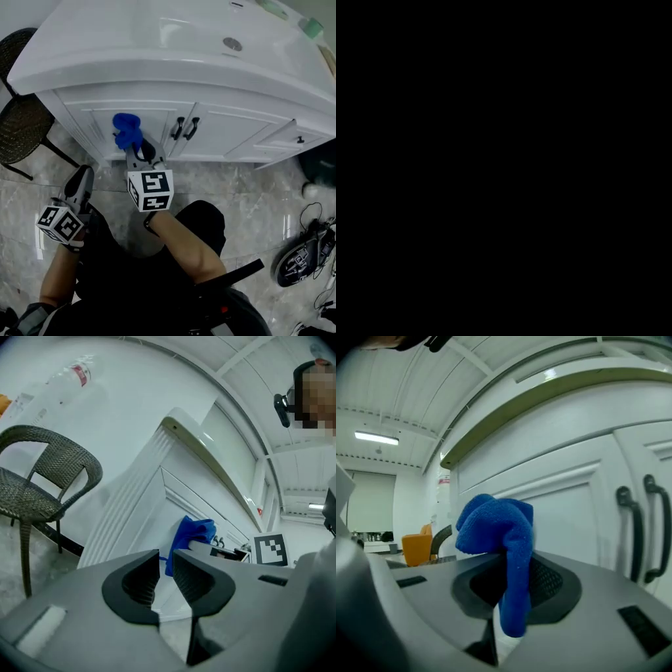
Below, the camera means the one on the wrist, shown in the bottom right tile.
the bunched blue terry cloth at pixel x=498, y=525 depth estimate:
8.5 centimetres
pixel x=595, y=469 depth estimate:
7.6 centimetres
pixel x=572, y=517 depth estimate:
9.5 centimetres
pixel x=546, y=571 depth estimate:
6.4 centimetres
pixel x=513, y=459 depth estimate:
14.0 centimetres
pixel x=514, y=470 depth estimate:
13.9 centimetres
